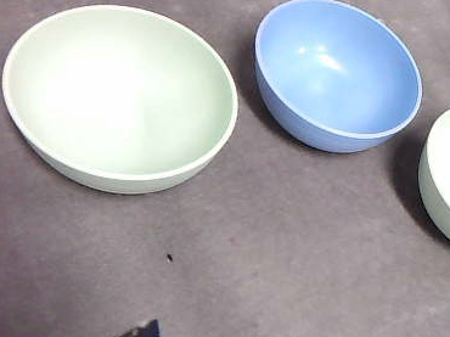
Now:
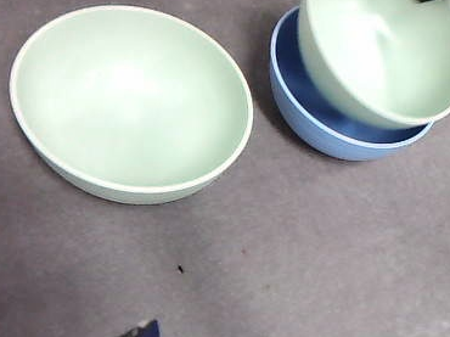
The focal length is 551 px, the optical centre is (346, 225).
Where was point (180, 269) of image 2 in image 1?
[169, 257]
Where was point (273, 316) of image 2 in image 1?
[260, 302]
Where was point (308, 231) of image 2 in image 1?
[295, 221]
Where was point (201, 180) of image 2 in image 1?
[188, 167]
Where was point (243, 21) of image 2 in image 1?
[231, 21]
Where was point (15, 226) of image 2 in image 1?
[9, 217]
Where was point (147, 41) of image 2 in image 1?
[136, 40]
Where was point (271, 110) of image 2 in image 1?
[258, 105]
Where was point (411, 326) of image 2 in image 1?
[398, 312]
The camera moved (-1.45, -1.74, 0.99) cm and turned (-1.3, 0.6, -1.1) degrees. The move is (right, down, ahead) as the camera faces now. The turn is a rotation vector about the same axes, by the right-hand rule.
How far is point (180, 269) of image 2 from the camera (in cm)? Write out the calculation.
In image 1: (169, 257)
Lens distortion: small
With the camera's turn undone = (169, 257) rotated by (1.3, -0.6, 1.1) degrees = (162, 241)
Shift in y = 241 − 269 = -28 px
Pixels from centre = 241 − 225 = 16 px
Depth = (focal length × move down − pixels from centre × move ahead) ÷ shift = (551 × (-1.74) − 16 × 0.99) ÷ (-28) = (-958.74 − 15.84) ÷ (-28) = -974.58 ÷ (-28) = 34.8 cm
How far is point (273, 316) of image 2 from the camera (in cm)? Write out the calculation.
In image 1: (260, 302)
Lens distortion: small
With the camera's turn undone = (260, 302) rotated by (1.3, -0.6, 1.1) degrees = (253, 288)
Shift in y = 288 − 316 = -28 px
Pixels from centre = 288 − 225 = 63 px
Depth = (focal length × move down − pixels from centre × move ahead) ÷ shift = (551 × (-1.74) − 63 × 0.99) ÷ (-28) = (-958.74 − 62.37) ÷ (-28) = -1021.11 ÷ (-28) = 36.5 cm
